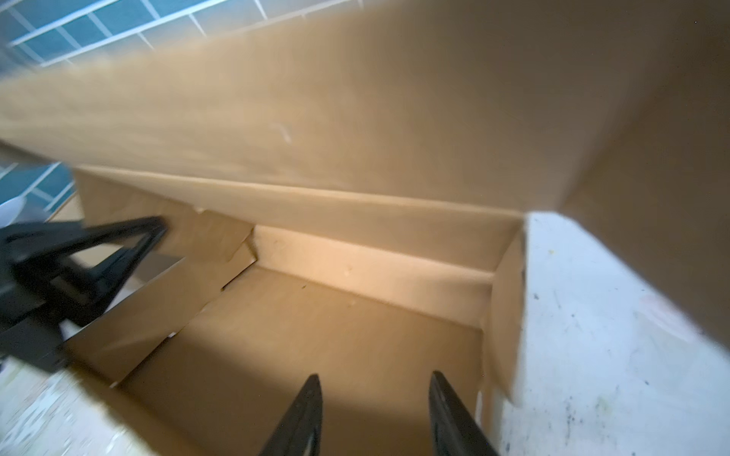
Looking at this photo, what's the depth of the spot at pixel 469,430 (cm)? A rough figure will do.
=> Estimated at 7 cm.
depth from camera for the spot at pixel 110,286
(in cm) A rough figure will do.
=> Approximately 20 cm.
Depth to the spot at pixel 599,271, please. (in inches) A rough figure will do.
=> Approximately 9 in.
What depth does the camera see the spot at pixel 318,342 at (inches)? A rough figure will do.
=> Close to 10 in.
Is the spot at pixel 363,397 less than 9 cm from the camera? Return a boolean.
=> False
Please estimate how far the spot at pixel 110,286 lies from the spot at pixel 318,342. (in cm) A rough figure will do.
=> I'd say 17 cm.
